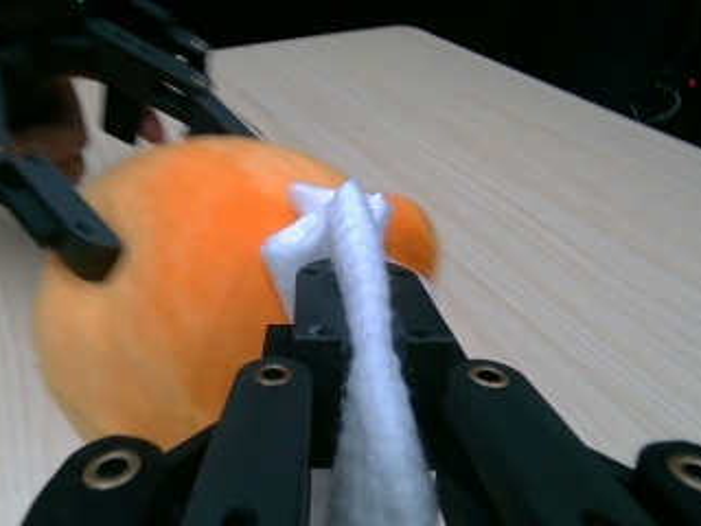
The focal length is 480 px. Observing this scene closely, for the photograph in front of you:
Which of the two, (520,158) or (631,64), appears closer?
(520,158)

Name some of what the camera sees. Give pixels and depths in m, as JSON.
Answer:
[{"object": "plush toy", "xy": [171, 296], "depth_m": 0.116}, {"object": "white wipe", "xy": [360, 250], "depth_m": 0.095}]

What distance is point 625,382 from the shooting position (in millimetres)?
236

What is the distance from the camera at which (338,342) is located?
2.96 inches

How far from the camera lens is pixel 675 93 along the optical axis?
1.624 metres

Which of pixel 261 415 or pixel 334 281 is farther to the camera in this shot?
pixel 334 281

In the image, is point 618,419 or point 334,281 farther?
point 618,419

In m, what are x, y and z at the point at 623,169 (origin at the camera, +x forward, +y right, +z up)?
(0.405, 0.218, 0.075)

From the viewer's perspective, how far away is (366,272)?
3.61 inches

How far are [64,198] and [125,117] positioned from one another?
8.7 centimetres

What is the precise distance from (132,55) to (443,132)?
0.301 metres

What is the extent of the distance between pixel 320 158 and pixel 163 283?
0.259 metres

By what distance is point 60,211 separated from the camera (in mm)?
123

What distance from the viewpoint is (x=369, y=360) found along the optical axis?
0.080 m

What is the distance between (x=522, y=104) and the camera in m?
0.491

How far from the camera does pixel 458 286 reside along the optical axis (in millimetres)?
273

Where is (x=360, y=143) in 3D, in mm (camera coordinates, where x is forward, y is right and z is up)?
(390, 7, 97)

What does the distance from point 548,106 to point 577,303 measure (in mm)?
293
